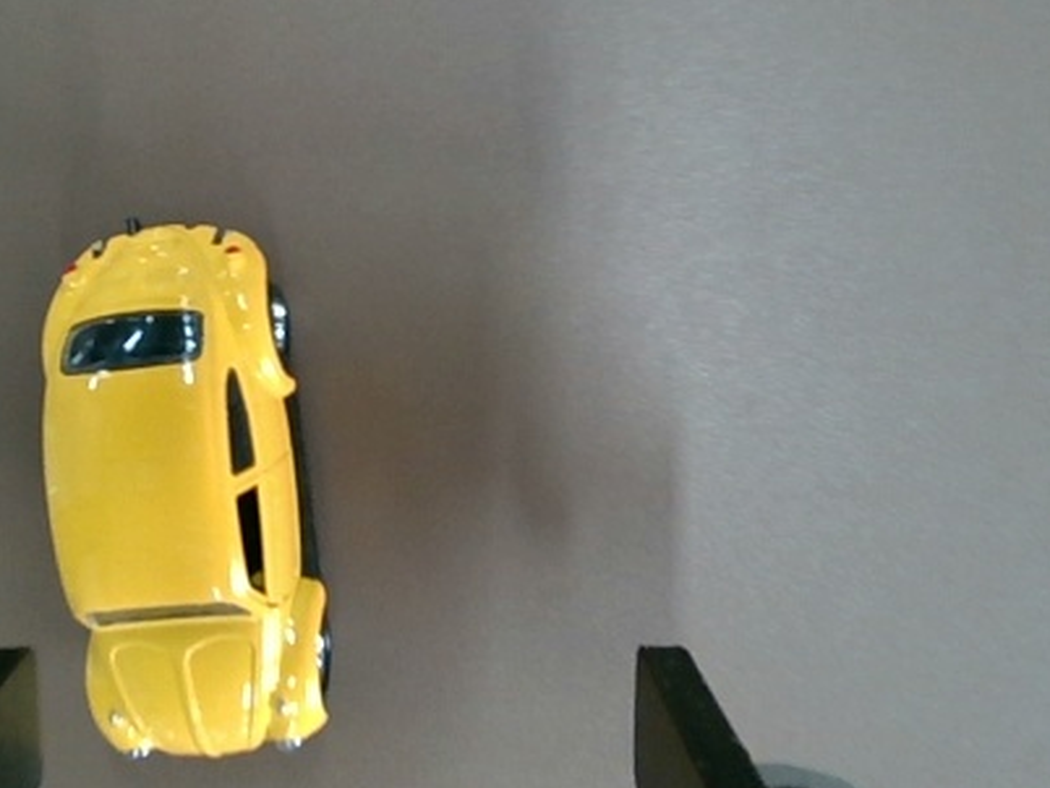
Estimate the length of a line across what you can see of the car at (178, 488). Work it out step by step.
Real size ≈ 10.2 cm
Edges: (144, 229), (213, 754)
Size in the image = √((213 − 144)² + (754 − 229)²) = 530 px
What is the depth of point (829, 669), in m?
0.205
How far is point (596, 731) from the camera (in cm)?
21.0
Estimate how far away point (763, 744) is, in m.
0.207
